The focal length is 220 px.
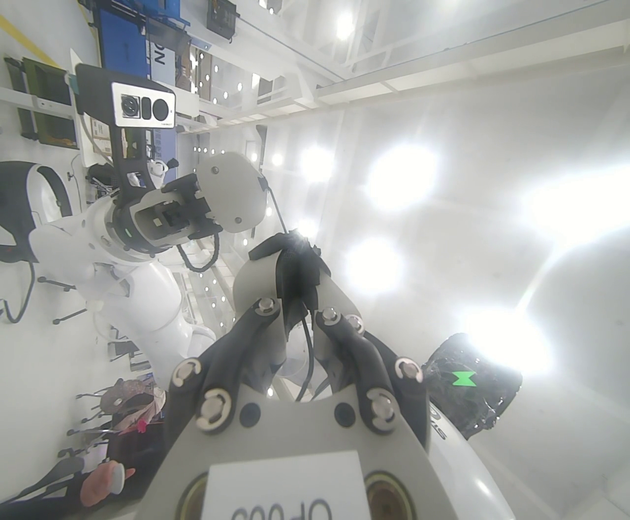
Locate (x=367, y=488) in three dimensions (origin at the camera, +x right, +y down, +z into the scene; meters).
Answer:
(0.015, 0.054, 0.051)

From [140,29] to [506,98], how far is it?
219.05 inches

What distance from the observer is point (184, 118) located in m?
5.80

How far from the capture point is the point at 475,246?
267.5 centimetres

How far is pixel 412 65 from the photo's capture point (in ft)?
10.56

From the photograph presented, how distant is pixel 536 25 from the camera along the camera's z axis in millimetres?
2102

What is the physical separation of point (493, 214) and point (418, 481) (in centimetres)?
332.5

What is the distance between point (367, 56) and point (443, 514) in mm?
5610

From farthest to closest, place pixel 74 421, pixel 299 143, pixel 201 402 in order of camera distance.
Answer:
pixel 299 143, pixel 74 421, pixel 201 402

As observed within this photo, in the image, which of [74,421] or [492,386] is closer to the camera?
[492,386]

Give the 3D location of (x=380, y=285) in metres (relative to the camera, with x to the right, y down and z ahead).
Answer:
(1.340, 0.477, 3.797)

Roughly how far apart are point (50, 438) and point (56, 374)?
57.2 cm

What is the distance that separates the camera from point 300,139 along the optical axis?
5.37 metres

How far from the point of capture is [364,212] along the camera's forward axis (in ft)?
13.12

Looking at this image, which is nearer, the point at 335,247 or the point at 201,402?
the point at 201,402

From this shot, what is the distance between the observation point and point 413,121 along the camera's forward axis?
3.36m

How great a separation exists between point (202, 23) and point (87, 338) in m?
5.59

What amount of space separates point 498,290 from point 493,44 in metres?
2.74

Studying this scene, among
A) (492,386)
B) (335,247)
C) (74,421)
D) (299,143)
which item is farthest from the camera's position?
(299,143)

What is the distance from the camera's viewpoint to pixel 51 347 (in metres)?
2.19

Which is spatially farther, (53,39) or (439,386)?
(53,39)

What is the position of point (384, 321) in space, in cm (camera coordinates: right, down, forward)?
(139.5, 109.0, 376.4)

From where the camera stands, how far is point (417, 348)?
3.39 meters
